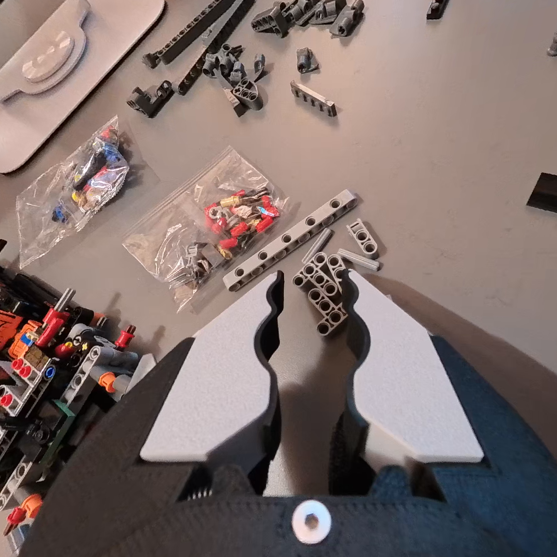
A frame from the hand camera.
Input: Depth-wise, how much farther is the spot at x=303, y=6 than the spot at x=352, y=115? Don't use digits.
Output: forty-five millimetres
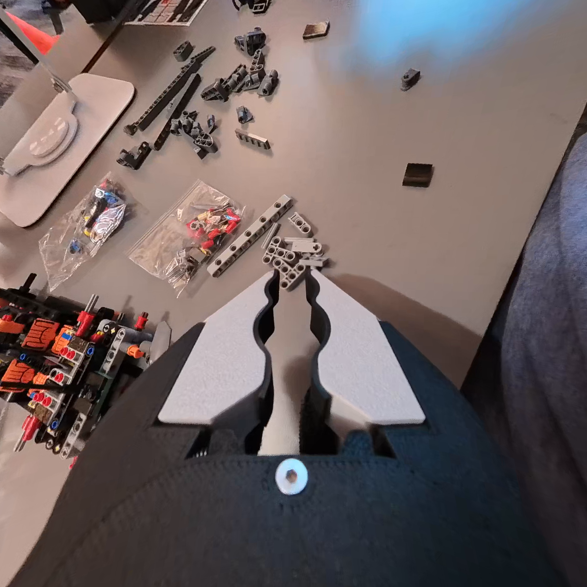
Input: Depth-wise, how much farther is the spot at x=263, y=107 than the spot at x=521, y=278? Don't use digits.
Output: one hundred ten millimetres
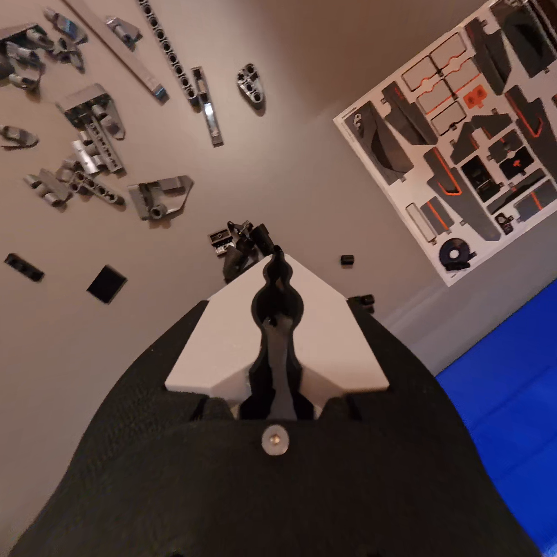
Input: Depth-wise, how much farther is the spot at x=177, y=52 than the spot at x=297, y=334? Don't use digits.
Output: eighty millimetres
